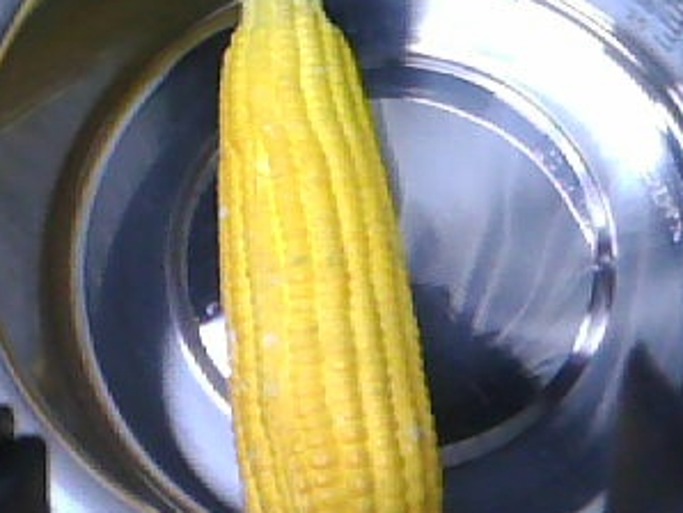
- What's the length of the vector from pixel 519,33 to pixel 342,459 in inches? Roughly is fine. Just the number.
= 6
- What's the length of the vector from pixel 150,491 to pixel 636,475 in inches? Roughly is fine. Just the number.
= 7
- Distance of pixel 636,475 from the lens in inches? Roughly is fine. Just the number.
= 4
